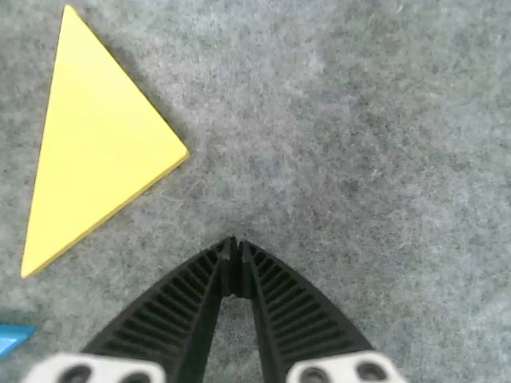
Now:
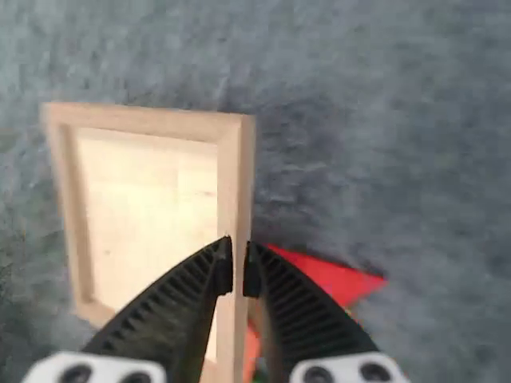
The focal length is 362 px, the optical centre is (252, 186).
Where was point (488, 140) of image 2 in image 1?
out of view
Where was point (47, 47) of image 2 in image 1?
out of view
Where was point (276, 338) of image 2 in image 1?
on the gripper
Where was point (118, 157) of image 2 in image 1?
out of view
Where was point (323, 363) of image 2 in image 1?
on the gripper
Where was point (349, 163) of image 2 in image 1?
out of view
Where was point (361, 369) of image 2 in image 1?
on the gripper
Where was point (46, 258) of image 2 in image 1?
out of view
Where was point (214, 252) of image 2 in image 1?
on the gripper
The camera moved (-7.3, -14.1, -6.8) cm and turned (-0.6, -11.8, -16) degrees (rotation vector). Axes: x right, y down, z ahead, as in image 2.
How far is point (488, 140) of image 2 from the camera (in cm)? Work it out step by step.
In image 1: out of view, so can't triangulate
Estimated depth ≈ 20.3 cm
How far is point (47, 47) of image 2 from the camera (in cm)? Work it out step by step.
In image 1: out of view, so can't triangulate
Estimated depth ≈ 23.2 cm
